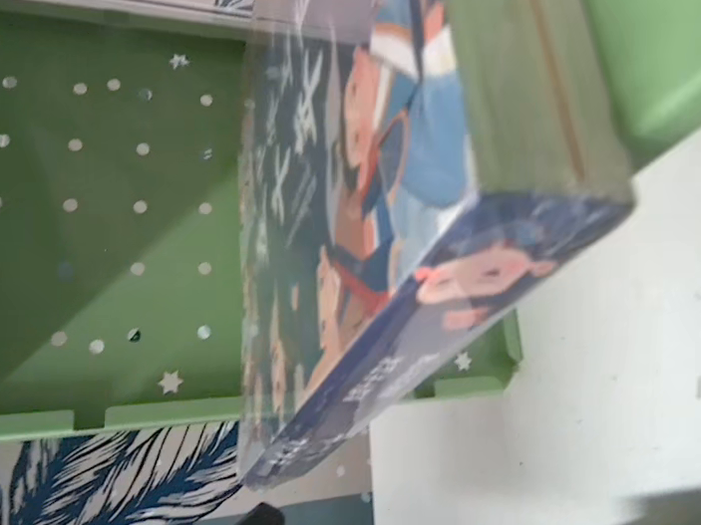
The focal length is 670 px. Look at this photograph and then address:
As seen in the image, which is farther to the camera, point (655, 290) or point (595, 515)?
point (595, 515)

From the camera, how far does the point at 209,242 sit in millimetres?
359

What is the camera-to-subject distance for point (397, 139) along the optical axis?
0.371 ft

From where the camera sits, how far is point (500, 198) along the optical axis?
0.289ft

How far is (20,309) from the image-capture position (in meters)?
0.331

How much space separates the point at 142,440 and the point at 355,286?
58.8 centimetres

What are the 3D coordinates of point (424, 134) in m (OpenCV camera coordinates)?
(0.012, -0.019, 0.102)

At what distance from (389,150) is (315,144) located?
0.061m

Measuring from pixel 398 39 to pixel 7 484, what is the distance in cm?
63.9

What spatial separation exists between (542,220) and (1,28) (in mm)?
352

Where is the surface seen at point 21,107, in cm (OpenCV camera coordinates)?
(-15.6, -7.3, 35.7)

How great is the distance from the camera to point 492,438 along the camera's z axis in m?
0.405

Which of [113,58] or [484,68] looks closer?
[484,68]

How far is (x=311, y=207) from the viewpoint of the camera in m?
0.177

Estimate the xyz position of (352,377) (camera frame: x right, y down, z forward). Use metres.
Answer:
(0.002, 0.023, 0.153)

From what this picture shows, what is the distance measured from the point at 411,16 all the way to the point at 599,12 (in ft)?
0.100

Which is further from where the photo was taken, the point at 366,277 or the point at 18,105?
the point at 18,105

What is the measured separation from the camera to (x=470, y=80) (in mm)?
92

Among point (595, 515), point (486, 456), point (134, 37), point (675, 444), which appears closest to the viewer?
point (675, 444)

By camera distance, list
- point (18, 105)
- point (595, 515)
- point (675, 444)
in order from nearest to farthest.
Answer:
point (675, 444), point (595, 515), point (18, 105)

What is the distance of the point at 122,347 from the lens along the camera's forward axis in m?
0.336

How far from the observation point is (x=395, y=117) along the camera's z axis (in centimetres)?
11.5

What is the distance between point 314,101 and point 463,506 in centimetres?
34.0
